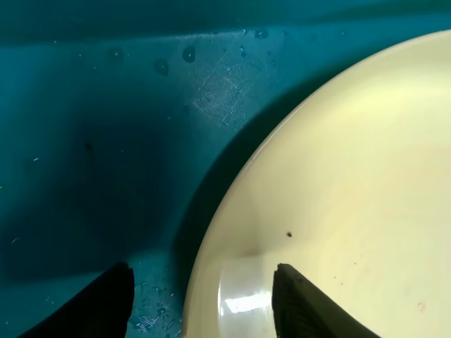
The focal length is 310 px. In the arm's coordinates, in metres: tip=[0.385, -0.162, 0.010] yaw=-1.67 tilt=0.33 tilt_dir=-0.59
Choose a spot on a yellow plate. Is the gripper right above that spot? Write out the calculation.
Yellow plate: at (369, 177)
Where the gripper would land: (196, 262)
Offset right in the picture ≈ 0.063 m
Offset up in the picture ≈ 0.028 m
Picture right, in the arm's axes = (cos(yaw), sin(yaw)) = (cos(-1.67), sin(-1.67)) = (-0.099, -0.995)
Picture up, in the arm's axes = (-sin(yaw), cos(yaw)) = (0.995, -0.099)
Move = offset right × picture right + offset up × picture up = 0.063 × (-0.099, -0.995) + 0.028 × (0.995, -0.099) = (0.022, -0.065) m
Target = tip + move = (0.385, -0.162) + (0.022, -0.065) = (0.407, -0.227) m
Distance to move = √(0.022² + (-0.065)²) = 0.069 m
Lined up (within 0.02 m)? 0.069 ≥ 0.02, so no
